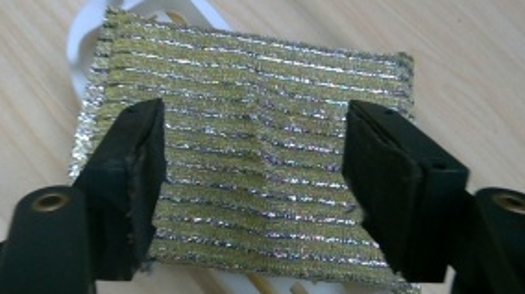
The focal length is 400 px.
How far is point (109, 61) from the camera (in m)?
0.147
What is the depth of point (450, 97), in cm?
21.5
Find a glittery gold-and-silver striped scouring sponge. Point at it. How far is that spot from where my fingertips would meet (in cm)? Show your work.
Where the fingertips would meet: at (251, 128), depth: about 11.2 cm
Glittery gold-and-silver striped scouring sponge: at (259, 213), depth: about 13.5 cm
Ahead = object depth - fingertip depth = 13.5 - 11.2 = 2.3 cm
Right of the fingertips: about 0.5 cm
Down from the fingertips: about 3.0 cm
Straight-line distance = sqrt(ahead^2 + right^2 + down^2) = sqrt(2.3^2 + 0.5^2 + 3.0^2) = 3.8 cm
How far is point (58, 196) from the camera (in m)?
0.068
